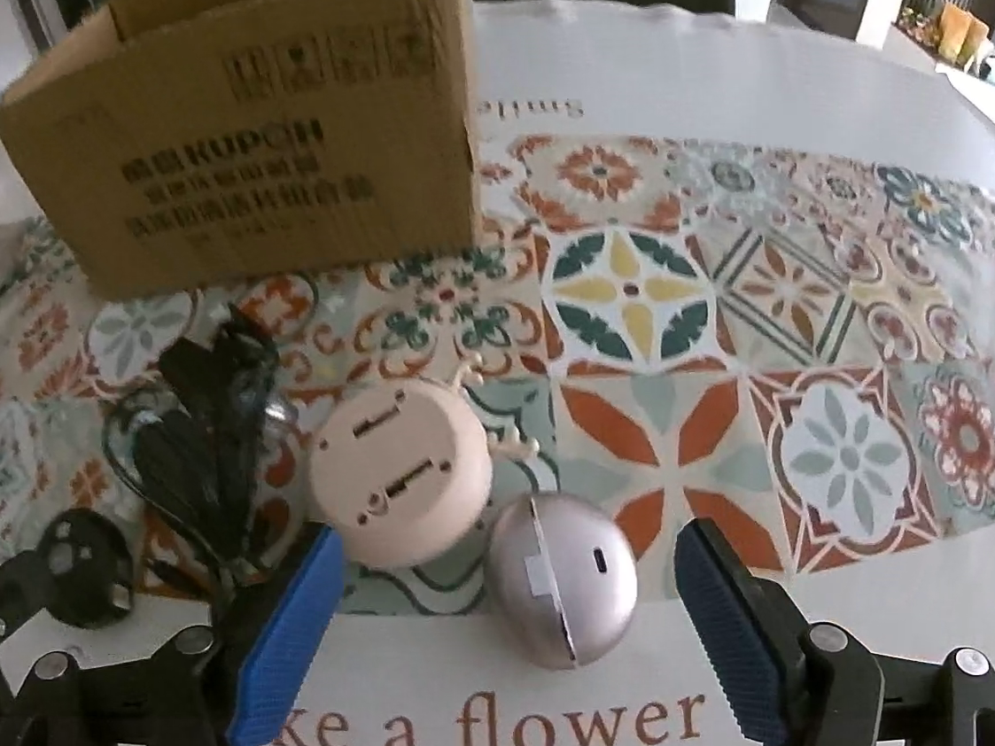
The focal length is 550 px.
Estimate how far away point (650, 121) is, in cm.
35.2
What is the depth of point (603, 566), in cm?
16.9
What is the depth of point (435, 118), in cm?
20.1
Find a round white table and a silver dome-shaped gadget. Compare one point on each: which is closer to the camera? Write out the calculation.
Round white table: at (766, 68), depth ~ 42.0 cm
Silver dome-shaped gadget: at (563, 591), depth ~ 16.3 cm
Compare the depths: 16.3 < 42.0
Closer: silver dome-shaped gadget
